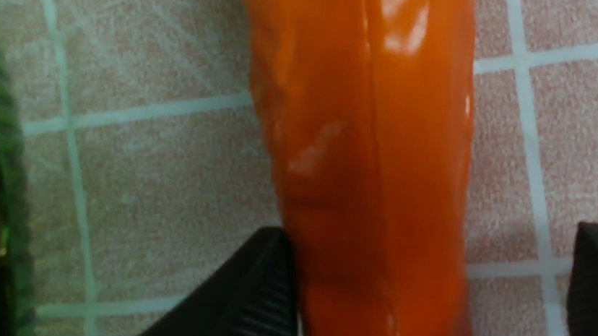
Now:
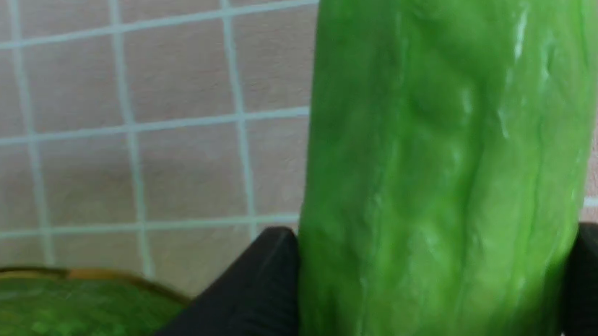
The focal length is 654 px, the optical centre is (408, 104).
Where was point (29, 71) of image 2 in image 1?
out of view
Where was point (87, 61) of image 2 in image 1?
out of view
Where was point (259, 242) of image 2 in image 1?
on the gripper
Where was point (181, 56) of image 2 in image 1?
out of view
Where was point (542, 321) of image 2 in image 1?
moved
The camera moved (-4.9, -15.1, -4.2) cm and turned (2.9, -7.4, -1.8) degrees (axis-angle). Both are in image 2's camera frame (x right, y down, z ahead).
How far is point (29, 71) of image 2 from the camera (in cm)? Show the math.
Same point in image 1: out of view, so can't triangulate
Depth by eye ~ 22.2 cm
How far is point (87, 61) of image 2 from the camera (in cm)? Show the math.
Same point in image 1: out of view, so can't triangulate
Depth by eye ~ 21.5 cm
